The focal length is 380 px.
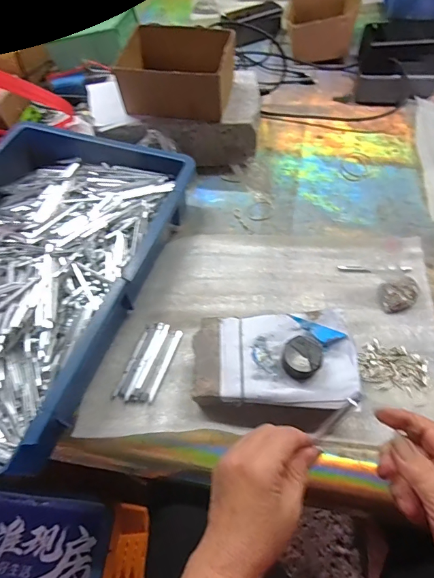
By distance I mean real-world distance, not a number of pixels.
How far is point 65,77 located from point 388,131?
57.1cm

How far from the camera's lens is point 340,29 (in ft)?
2.224

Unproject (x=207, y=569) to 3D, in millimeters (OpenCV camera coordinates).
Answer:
(-7, 190, 258)

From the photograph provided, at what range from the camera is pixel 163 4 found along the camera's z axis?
895 millimetres

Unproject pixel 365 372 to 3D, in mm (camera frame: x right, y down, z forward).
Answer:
(165, 93, 423)

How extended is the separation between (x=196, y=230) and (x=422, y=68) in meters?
0.460

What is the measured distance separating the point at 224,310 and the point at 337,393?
16.1 cm

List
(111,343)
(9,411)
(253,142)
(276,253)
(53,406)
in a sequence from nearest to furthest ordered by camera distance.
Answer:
(53,406) < (9,411) < (111,343) < (276,253) < (253,142)

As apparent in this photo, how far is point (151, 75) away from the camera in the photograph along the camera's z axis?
0.504 meters

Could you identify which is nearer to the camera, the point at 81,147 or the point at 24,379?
the point at 24,379

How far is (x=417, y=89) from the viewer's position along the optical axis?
616mm

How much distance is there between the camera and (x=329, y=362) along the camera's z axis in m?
0.388

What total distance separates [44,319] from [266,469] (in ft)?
0.939

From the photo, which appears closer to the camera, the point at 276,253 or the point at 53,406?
the point at 53,406

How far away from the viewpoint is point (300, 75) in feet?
2.325

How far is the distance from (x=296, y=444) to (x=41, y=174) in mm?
500

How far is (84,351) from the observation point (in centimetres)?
37.7

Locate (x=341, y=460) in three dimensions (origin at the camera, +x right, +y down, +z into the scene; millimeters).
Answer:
(126, 172, 383)

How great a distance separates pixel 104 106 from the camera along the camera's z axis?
55.3cm

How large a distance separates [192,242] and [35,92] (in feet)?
1.202

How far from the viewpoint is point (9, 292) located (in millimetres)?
438

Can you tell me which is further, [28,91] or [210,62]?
[28,91]

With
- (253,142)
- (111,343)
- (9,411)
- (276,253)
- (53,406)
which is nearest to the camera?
(53,406)
